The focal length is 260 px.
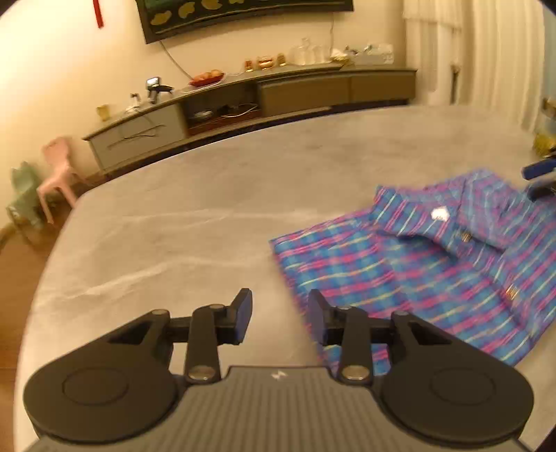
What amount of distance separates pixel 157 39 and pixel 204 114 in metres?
0.638

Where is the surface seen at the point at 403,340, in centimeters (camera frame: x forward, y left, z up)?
(7.3, -4.0, -3.4)

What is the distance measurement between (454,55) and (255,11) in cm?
151.4

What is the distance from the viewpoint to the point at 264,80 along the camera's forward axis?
4.540 ft

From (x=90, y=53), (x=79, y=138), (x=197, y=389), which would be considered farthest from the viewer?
(x=79, y=138)

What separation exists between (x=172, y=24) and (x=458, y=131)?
1.666 m

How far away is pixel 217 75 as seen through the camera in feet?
4.621

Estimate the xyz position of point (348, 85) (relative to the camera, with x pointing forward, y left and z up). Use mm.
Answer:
(1488, -464, 997)

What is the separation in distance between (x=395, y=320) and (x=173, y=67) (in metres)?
1.890

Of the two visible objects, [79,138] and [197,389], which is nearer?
[197,389]

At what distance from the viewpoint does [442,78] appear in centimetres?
143.0

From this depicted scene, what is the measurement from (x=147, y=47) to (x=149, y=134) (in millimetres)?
662

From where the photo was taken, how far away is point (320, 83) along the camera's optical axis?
4.714 feet

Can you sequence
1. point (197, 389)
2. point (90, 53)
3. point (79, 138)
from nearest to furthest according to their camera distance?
point (197, 389)
point (90, 53)
point (79, 138)

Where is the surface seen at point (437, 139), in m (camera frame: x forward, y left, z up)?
(0.383, -0.285, 0.173)

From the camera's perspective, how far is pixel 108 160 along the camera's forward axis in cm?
129.8

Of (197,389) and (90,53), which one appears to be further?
(90,53)

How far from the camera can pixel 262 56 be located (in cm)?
152.1

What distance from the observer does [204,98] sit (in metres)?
1.492

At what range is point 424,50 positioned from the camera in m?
1.367

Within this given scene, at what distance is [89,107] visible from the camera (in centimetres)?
131.3

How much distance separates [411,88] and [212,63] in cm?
149.2

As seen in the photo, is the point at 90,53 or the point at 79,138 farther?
the point at 79,138
